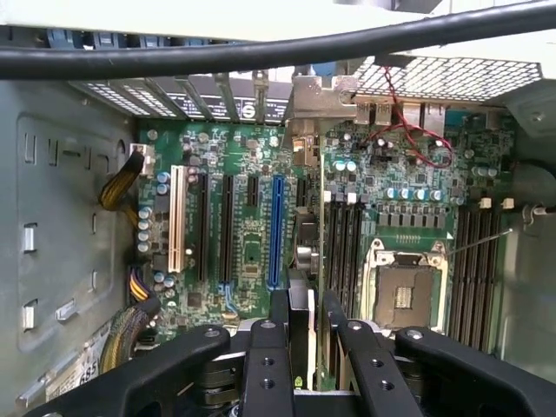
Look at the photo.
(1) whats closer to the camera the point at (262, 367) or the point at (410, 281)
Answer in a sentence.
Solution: In this photo, of the point at (262, 367) and the point at (410, 281), the one closer to the camera is the point at (262, 367).
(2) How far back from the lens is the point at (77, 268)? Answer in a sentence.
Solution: Seen from the camera, the point at (77, 268) lies at a depth of 21.6 centimetres.
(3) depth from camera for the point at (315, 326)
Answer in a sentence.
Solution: Measured from the camera, the point at (315, 326) is 13.8 centimetres away.
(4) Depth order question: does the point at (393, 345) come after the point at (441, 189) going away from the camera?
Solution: No
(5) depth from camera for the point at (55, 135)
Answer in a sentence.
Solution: The camera is separated from the point at (55, 135) by 18.5 centimetres.
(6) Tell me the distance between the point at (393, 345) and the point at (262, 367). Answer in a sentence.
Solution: As the crow flies, the point at (393, 345) to the point at (262, 367) is 4.6 centimetres.
